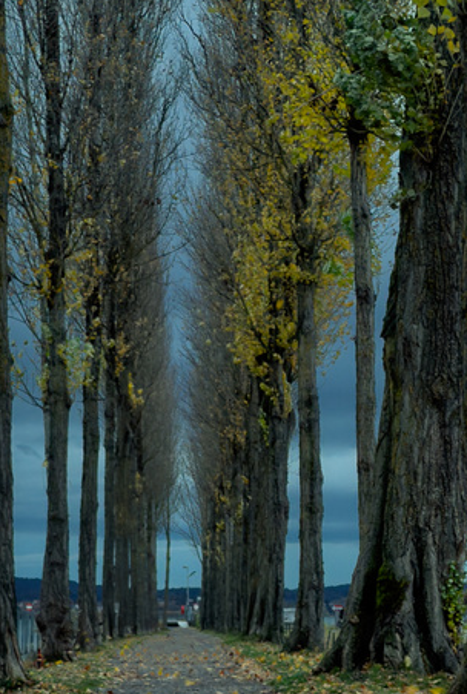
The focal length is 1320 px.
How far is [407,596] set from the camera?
1502 centimetres

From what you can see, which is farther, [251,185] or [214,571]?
[214,571]

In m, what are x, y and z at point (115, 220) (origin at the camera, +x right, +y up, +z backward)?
(-2.32, 2.51, -25.97)

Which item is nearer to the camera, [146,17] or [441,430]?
[441,430]

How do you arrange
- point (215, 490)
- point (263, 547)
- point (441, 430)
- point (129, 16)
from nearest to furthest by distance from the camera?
1. point (441, 430)
2. point (129, 16)
3. point (263, 547)
4. point (215, 490)

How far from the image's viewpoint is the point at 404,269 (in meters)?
14.5

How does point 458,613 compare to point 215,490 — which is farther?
point 215,490

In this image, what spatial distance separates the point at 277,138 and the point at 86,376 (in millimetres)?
5780

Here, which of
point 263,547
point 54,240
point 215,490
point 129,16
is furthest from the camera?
point 215,490

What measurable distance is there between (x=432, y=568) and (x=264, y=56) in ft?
29.6

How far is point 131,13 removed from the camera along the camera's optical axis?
2397 centimetres

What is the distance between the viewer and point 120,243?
88.2 feet

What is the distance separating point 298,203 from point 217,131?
14.6 ft

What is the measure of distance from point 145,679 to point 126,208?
10.8 m

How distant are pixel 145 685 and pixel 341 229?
763 cm

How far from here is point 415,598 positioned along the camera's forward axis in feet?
49.3

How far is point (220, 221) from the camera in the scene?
29.8 meters

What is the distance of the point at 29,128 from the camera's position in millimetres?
20578

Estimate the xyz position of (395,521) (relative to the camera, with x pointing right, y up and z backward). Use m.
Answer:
(1.73, -1.86, -14.76)

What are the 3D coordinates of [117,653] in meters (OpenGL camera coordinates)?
(-2.31, -6.00, -26.68)

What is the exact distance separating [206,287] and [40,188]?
13974mm

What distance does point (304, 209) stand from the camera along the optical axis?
67.8ft

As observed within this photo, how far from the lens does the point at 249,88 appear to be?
2214cm
